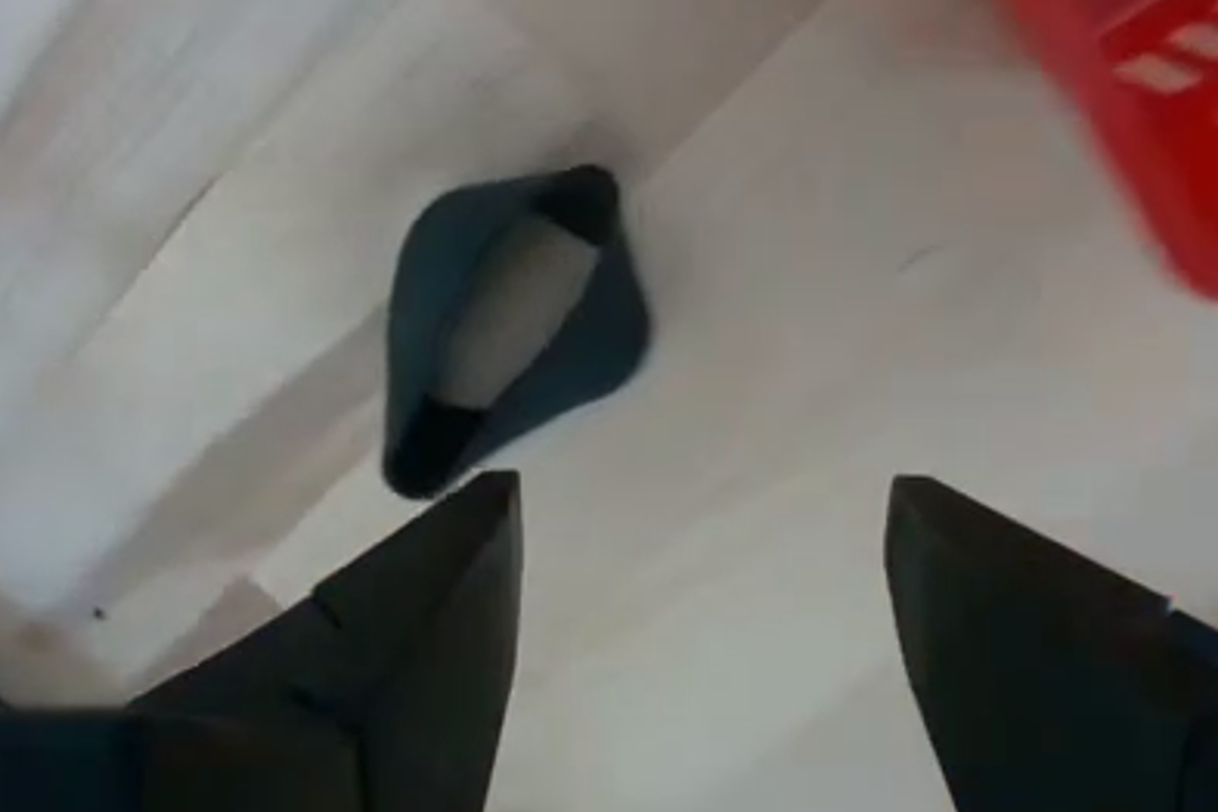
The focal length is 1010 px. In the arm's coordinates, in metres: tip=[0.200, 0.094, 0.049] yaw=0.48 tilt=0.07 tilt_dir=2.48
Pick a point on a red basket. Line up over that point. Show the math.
Red basket: at (1216, 147)
Spot straight below the gripper: (678, 363)
Error right in the image ≈ 0.051 m
Error up in the image ≈ 0.040 m
Image right, in the arm's axes = (cos(yaw), sin(yaw)) = (cos(0.48), sin(0.48)) = (0.887, 0.462)
Image up, in the arm's axes = (-sin(yaw), cos(yaw)) = (-0.462, 0.887)
Move = error right * image right + error up * image up = 0.051 * (0.887, 0.462) + 0.040 * (-0.462, 0.887) = (0.027, 0.059) m
Target = tip + move = (0.200, 0.094) + (0.027, 0.059) = (0.227, 0.153) m
Length of the move = sqrt(0.027^2 + 0.059^2) = 0.065 m
Already lined up (within 0.02 m)? 0.065 >= 0.02, so no
